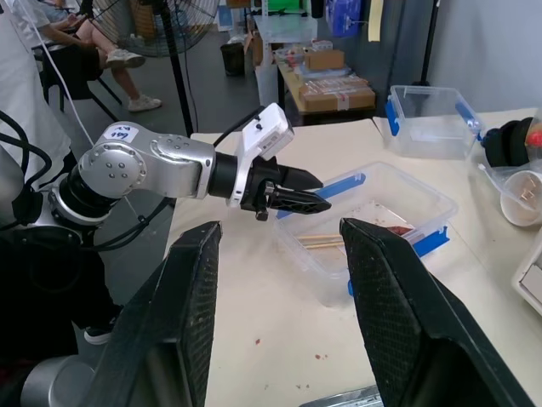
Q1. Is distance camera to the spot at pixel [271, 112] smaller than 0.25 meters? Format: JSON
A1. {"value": false}

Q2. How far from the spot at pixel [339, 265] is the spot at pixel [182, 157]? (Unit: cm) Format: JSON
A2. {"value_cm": 21.8}

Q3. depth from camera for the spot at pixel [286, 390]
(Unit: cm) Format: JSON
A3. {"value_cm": 30.0}

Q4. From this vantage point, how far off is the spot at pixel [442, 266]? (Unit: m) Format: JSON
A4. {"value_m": 0.406}

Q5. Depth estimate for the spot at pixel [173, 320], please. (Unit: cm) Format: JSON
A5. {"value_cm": 5.8}

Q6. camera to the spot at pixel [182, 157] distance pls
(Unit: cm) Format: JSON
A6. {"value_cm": 32.2}

